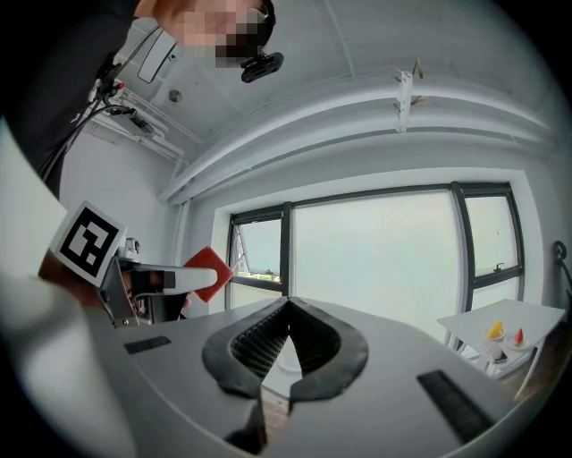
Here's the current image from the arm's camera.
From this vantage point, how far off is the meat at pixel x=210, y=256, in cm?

18.0 centimeters

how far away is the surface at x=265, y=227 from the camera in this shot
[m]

1.616 meters

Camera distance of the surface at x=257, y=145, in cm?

90.7 centimeters

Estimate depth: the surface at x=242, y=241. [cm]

182.9 centimeters

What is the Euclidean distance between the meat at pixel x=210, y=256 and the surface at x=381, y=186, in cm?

124.3 centimeters

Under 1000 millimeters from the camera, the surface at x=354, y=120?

yes

